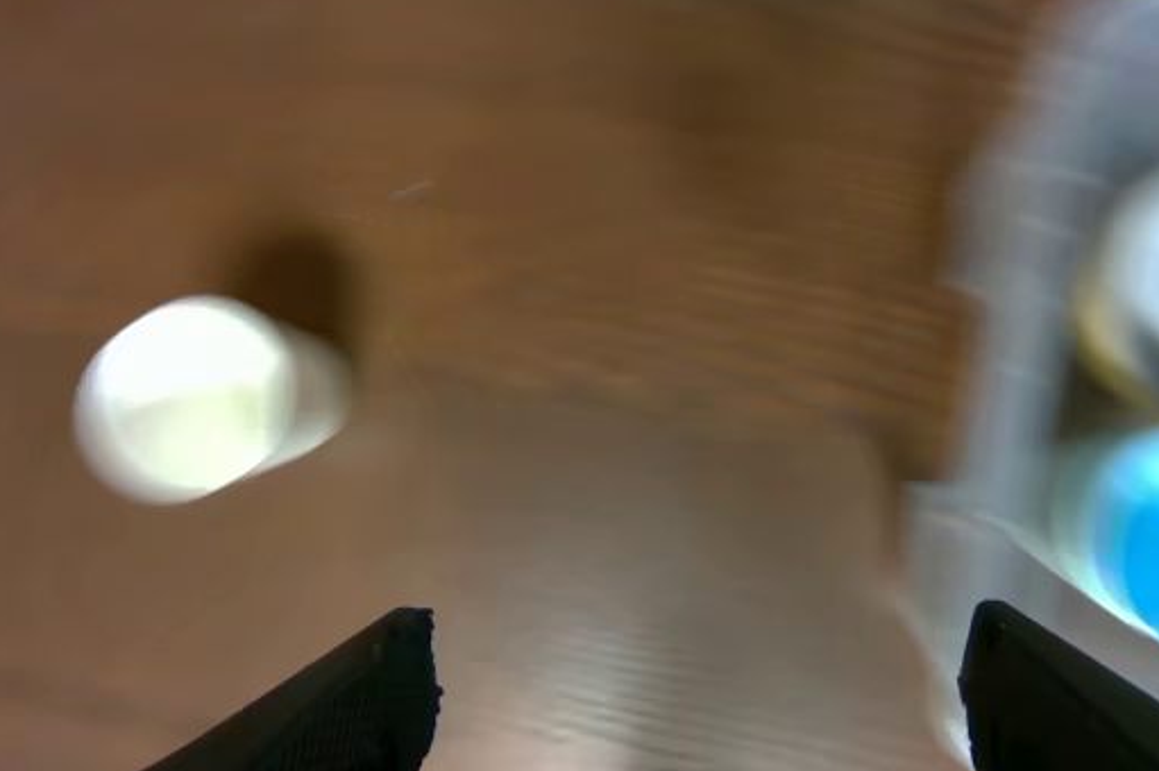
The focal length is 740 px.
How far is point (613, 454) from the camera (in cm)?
38.3
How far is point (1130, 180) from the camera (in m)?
0.38
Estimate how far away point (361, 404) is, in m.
0.38
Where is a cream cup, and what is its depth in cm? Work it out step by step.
Position in the image: (191, 397)
Edge pixels: (171, 303), (242, 477)
Span in the image = √((242 − 171)² + (477 − 303)²) = 188 px
Actual span ≈ 7.7 cm
Distance = focal length × actual span ÷ span in the image = 740 × 7.7 ÷ 188 = 30.3 cm
